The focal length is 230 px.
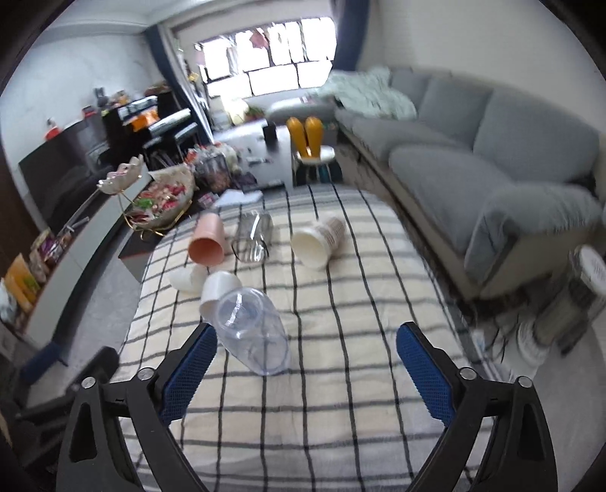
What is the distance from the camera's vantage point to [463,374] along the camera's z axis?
2.47 inches

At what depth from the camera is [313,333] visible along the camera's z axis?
0.322m

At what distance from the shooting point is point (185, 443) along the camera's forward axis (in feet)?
0.689

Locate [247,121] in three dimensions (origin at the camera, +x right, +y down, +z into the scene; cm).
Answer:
(-115.0, -272.9, 390.5)

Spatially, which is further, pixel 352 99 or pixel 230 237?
pixel 352 99

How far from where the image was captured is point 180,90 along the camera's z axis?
7.410ft

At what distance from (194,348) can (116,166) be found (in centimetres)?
273.6

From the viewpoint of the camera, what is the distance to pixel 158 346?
1.056 ft

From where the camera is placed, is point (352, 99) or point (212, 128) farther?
point (212, 128)

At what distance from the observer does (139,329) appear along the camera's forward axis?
34.8 cm

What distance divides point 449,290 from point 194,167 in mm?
1271

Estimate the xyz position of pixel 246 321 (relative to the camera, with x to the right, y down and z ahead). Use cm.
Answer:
(-5.7, 5.9, 21.4)

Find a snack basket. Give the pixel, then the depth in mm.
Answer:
(161, 203), 690 mm

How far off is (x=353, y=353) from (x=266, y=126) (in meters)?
1.408

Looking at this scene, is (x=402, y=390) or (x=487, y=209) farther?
(x=487, y=209)

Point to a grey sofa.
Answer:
[492, 159]

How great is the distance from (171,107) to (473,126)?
359.5 cm

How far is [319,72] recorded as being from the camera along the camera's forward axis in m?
3.415

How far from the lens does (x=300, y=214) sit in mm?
522
